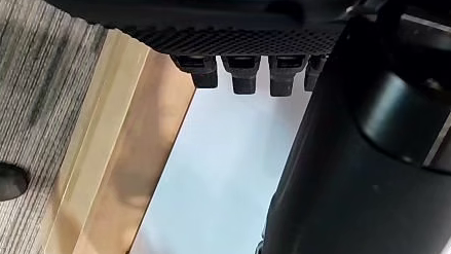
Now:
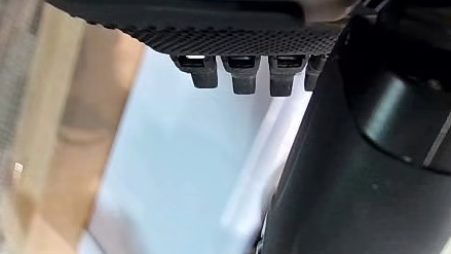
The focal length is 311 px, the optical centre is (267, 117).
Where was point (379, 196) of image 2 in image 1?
on the gripper
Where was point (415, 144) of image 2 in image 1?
on the gripper
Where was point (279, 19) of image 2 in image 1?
on the gripper
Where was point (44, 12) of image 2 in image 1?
[109, 32]
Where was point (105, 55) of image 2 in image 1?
[167, 75]
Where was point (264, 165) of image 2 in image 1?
hidden
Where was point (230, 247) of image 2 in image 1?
out of view
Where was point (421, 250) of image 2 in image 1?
on the gripper
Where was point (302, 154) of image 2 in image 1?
on the gripper
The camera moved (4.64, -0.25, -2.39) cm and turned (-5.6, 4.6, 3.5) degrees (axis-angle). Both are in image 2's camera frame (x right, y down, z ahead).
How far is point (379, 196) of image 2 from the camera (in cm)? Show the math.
In image 1: it moves with the camera, so can't triangulate
Depth by eye ≈ 5.6 cm
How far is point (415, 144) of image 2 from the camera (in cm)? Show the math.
In image 1: it moves with the camera, so can't triangulate
Depth by eye ≈ 5.1 cm
